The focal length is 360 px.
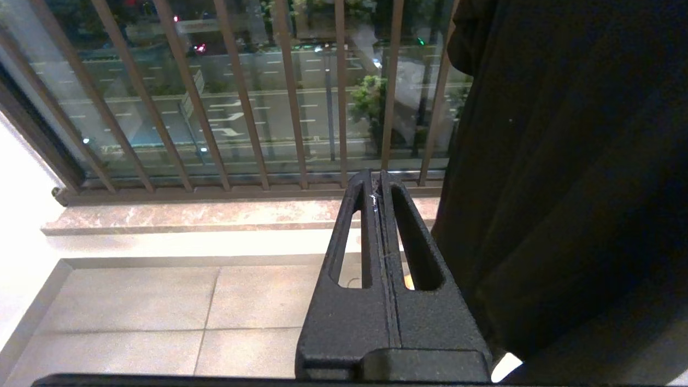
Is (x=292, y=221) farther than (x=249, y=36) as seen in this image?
Yes

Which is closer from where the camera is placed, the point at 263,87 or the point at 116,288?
the point at 263,87

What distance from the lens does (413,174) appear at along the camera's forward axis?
46.77 inches

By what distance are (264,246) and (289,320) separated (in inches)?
10.82

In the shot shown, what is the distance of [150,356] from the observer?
1.16 m

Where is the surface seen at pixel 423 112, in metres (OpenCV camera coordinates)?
(0.230, -0.234, 1.022)

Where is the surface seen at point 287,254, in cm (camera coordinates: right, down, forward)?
(-20.6, 22.1, 129.7)

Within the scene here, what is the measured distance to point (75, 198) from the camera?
1.18m

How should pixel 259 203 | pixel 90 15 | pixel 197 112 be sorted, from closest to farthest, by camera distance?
pixel 90 15
pixel 197 112
pixel 259 203

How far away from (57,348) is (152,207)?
1.850 ft

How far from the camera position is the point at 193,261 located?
52.54 inches

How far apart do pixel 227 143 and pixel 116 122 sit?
30.0 centimetres

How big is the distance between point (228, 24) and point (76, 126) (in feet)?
1.94

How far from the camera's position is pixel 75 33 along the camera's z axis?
822 millimetres

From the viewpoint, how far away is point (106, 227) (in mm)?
1157

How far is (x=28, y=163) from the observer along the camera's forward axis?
3.538 feet

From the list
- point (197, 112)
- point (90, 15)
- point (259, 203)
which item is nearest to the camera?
point (90, 15)

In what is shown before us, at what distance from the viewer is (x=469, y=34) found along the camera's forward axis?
1.511ft

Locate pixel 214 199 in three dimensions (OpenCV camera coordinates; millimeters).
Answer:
(-431, 20, 1187)

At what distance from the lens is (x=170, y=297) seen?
4.194ft

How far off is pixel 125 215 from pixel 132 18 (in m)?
0.65

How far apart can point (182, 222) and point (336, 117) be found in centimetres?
61.5
